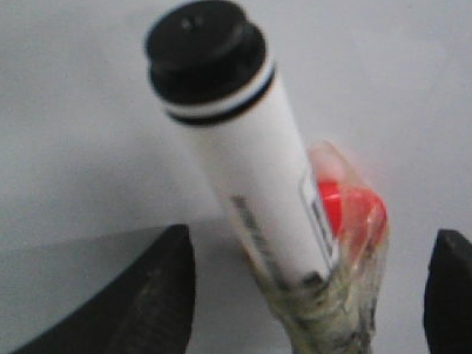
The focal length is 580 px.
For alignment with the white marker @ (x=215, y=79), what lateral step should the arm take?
left by 0.5 inches
